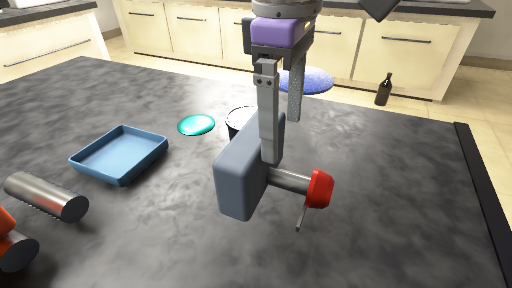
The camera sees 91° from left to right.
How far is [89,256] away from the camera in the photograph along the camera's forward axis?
375mm

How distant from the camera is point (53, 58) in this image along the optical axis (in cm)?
209.3

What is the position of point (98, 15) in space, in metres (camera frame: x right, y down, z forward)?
(-2.419, -1.974, 3.904)

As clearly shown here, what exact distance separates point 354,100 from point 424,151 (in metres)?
2.016

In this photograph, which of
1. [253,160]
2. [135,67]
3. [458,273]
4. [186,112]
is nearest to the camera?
[253,160]

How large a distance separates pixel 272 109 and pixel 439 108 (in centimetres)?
266.1

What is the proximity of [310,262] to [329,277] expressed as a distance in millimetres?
31

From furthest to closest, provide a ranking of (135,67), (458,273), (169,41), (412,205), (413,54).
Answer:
1. (169,41)
2. (413,54)
3. (135,67)
4. (412,205)
5. (458,273)

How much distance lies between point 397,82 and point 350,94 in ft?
1.371

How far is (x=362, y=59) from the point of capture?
7.758ft

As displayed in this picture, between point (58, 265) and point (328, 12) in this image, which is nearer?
point (58, 265)

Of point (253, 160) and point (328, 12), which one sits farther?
point (328, 12)

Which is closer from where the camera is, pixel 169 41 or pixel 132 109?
pixel 132 109

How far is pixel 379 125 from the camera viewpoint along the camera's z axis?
0.640 m

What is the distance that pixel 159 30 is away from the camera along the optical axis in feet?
10.121

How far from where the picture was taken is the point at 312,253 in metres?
0.376

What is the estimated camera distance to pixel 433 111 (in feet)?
7.444

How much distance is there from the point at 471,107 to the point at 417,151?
2.411 m

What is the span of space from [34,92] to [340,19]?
2252 mm

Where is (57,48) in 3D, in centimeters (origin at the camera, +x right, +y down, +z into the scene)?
(-164.2, -79.0, 210.3)

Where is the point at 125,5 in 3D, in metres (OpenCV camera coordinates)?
(-1.579, -1.675, 3.074)

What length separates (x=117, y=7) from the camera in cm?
316.3

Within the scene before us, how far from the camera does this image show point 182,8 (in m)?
2.797
